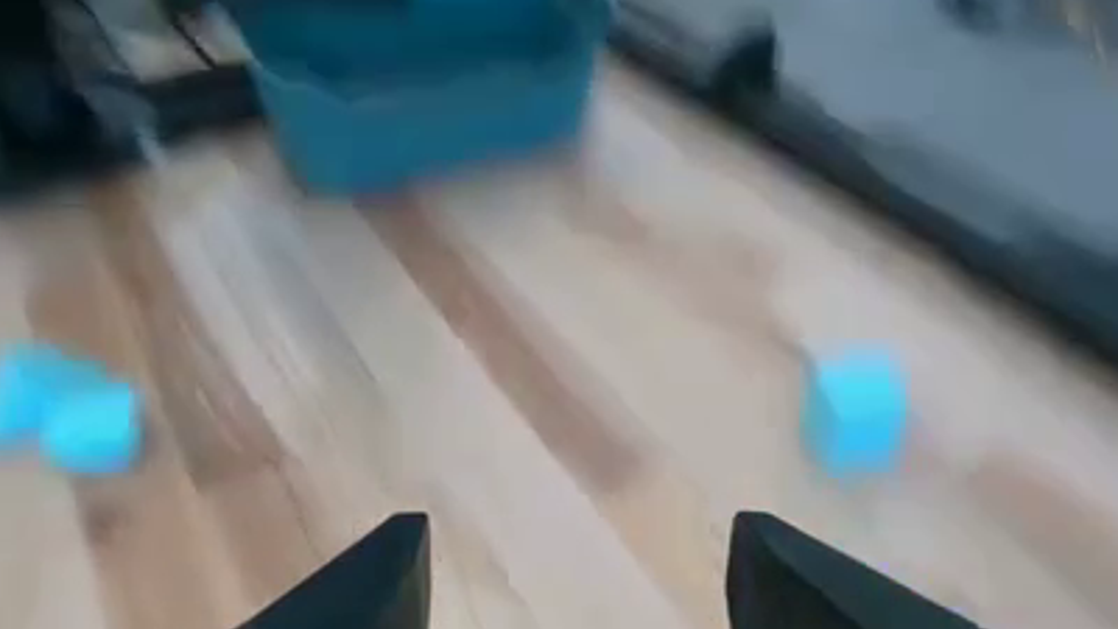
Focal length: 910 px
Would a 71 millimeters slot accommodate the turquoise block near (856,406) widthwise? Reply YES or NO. YES.
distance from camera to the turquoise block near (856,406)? The turquoise block near (856,406) appears at a camera distance of 338 millimeters.
